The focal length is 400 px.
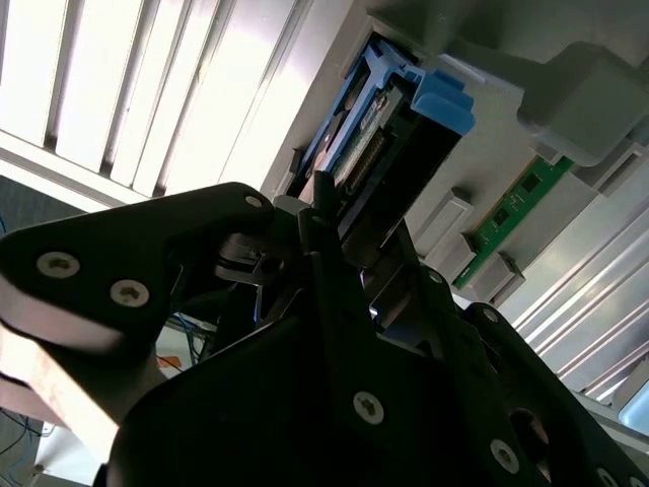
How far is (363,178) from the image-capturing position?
12.4 cm

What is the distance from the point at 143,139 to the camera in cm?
27.8

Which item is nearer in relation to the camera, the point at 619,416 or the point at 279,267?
the point at 279,267

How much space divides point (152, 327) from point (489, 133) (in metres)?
0.25

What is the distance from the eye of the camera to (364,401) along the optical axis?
6.7 centimetres

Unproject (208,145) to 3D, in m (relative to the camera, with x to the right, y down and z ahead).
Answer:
(-0.080, -0.067, 0.279)

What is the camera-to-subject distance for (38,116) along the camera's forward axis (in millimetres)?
272

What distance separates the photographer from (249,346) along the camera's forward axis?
7.5 centimetres

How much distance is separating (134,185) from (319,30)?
0.17 metres

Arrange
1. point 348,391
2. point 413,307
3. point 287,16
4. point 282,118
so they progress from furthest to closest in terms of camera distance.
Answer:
point 282,118, point 287,16, point 413,307, point 348,391

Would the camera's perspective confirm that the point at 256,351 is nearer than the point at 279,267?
Yes

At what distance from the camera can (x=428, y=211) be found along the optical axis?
0.951 ft

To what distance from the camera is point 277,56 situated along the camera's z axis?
24.8cm

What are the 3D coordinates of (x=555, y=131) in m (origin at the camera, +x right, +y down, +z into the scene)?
(0.071, -0.034, 0.123)

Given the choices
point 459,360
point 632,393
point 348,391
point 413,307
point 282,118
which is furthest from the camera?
point 632,393

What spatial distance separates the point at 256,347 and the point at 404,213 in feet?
0.23

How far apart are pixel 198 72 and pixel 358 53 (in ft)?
0.34

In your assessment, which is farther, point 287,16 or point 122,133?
point 122,133

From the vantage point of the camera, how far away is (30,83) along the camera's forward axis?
261 millimetres

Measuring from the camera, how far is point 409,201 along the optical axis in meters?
0.12

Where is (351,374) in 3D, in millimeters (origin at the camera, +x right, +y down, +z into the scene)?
(5, 23, 70)

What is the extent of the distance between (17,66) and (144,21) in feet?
0.30

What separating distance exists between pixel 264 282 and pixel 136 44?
0.697ft
